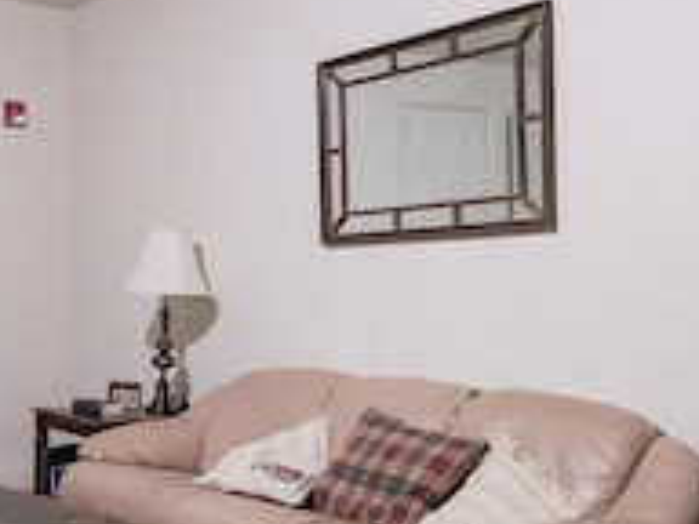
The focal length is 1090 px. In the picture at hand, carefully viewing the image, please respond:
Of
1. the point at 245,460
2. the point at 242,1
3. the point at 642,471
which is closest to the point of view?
the point at 642,471

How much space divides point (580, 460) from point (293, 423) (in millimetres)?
1152

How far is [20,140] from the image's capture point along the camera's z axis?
5574mm

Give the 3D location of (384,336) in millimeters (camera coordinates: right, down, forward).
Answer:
(105, 279, 4151)

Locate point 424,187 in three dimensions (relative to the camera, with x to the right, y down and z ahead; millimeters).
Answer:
(229, -251, 4020)

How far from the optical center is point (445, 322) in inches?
156

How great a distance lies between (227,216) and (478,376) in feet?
4.85

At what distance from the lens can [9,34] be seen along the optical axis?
5.54 metres

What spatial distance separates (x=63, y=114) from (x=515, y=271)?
9.73 feet

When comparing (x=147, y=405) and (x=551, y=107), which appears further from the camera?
(x=147, y=405)

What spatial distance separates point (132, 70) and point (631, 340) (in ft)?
9.52

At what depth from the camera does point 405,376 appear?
4044mm

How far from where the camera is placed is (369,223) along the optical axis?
421 cm

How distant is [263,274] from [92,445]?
1.04 metres

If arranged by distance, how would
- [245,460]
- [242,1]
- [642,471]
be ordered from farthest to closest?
[242,1], [245,460], [642,471]

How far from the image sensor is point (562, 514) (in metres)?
3.10

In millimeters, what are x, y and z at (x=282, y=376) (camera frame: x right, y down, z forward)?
(-272, 447, 4293)

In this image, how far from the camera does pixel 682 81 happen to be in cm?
340

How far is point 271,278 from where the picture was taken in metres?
4.61

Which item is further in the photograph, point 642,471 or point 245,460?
point 245,460

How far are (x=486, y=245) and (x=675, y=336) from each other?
0.72 metres

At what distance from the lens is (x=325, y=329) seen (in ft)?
14.3
